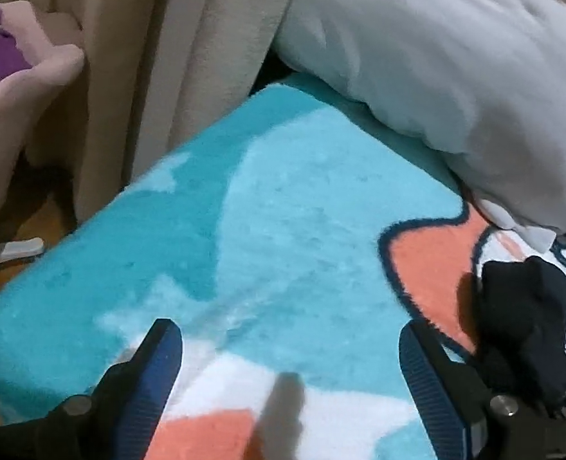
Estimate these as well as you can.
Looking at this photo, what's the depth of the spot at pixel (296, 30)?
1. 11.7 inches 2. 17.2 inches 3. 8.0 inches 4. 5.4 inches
1
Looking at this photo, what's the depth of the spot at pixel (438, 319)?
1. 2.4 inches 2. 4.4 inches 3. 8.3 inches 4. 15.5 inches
3
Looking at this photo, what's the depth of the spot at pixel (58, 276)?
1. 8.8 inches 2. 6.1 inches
2
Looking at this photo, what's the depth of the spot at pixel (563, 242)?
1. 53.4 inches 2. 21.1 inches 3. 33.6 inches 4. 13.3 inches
4
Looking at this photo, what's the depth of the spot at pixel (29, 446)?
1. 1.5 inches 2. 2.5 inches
2
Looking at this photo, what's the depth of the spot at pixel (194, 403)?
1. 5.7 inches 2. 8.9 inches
1
